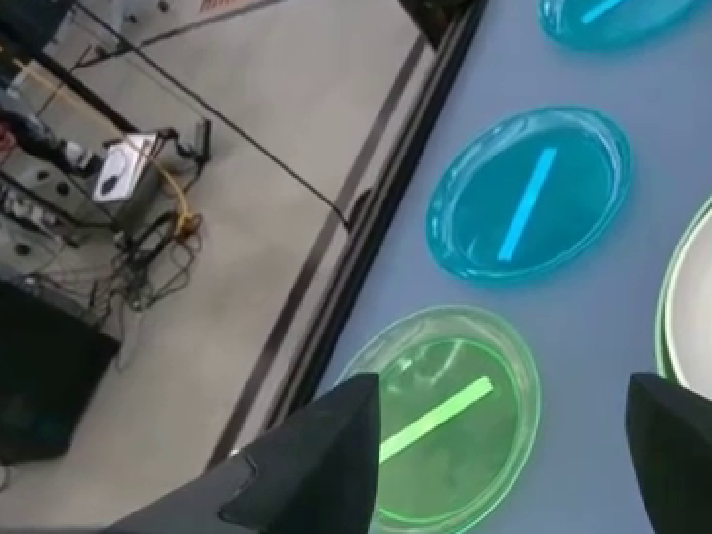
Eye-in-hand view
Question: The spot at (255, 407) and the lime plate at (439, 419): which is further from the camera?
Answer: It would be the spot at (255, 407).

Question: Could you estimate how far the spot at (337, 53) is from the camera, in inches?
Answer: Close to 111.0 inches.

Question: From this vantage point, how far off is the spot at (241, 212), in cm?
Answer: That's 255.2 centimeters.

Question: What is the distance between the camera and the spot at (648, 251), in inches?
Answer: 14.6 inches or so.

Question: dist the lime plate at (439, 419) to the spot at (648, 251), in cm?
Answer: It's about 16.8 centimeters.

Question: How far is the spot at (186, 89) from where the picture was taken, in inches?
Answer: Around 134.1 inches.

